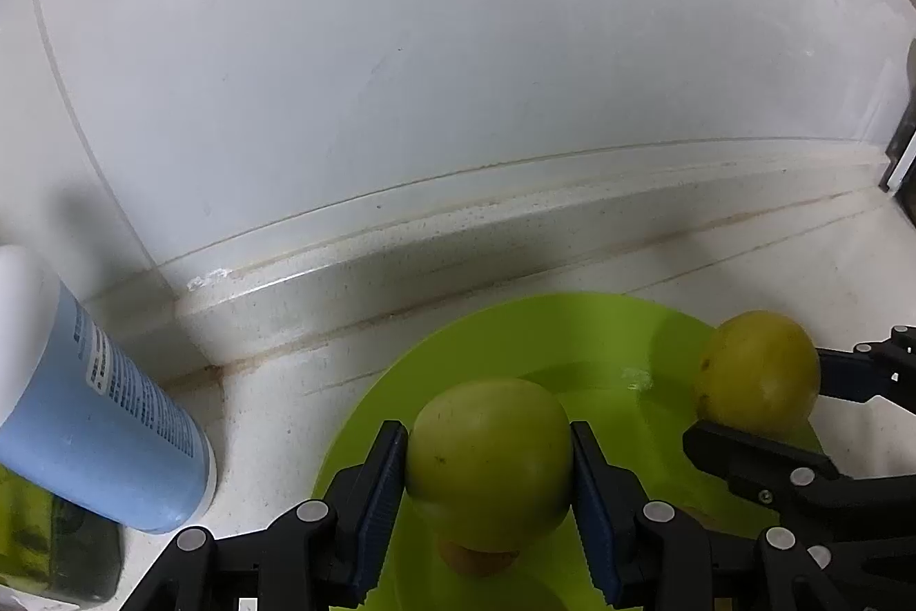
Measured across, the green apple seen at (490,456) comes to 4.2 cm.
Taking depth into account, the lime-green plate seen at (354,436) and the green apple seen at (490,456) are 7.5 cm apart.
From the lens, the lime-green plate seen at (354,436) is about 15.0 cm away.
